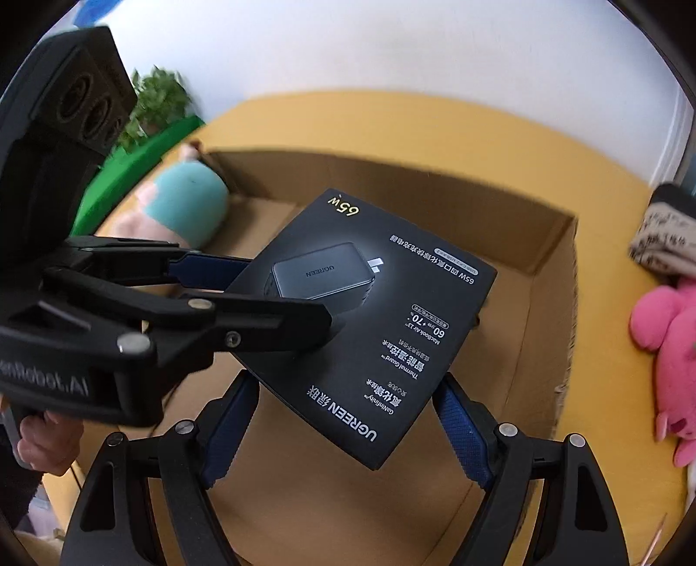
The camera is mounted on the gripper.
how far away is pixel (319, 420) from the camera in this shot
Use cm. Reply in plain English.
9.4 centimetres, roughly.
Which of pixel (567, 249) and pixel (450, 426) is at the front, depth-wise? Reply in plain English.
Pixel (450, 426) is closer.
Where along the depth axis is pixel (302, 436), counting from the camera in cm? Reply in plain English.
Roughly 17.6 centimetres from the viewpoint.
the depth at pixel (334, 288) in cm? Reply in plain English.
The camera is 11.4 centimetres from pixel (334, 288).
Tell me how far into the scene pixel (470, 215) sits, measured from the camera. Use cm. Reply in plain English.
That's 19.6 centimetres.
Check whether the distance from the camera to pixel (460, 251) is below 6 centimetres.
no
